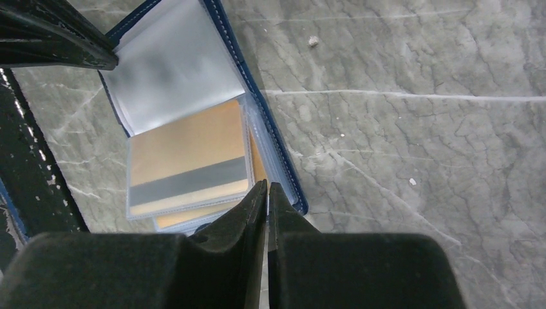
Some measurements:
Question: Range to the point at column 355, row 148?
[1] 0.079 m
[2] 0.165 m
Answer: 2

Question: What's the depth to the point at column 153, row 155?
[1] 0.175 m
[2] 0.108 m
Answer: 1

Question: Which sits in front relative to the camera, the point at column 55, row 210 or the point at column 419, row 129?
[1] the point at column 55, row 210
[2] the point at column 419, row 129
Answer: 2

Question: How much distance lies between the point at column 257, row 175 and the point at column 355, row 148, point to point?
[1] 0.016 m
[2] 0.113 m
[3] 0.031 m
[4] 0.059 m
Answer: 4

